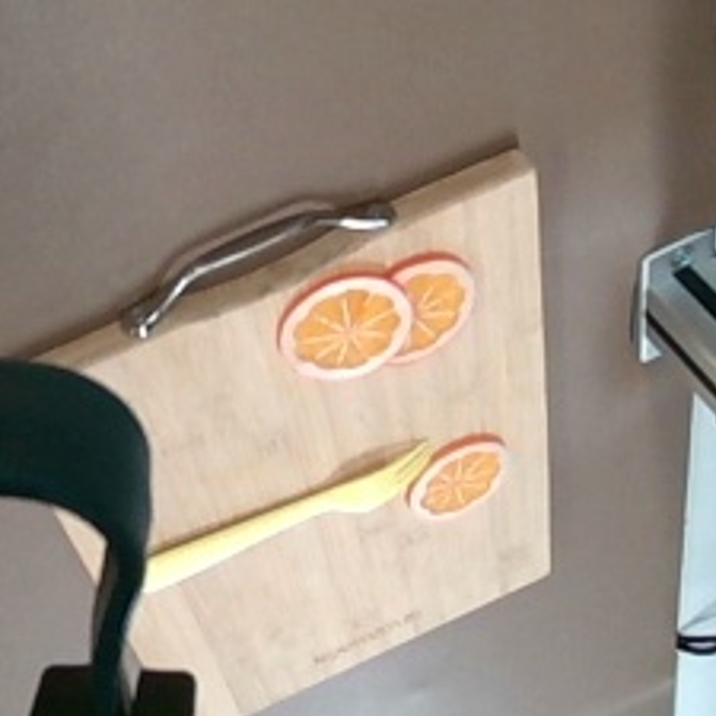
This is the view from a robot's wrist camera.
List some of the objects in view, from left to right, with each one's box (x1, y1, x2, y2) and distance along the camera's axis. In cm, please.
1. yellow fork: [146, 439, 433, 592]; 60.3 cm
2. orange slice: [277, 270, 414, 379]; 51.5 cm
3. orange slice: [388, 251, 474, 366]; 52.4 cm
4. orange slice: [404, 433, 509, 519]; 62.6 cm

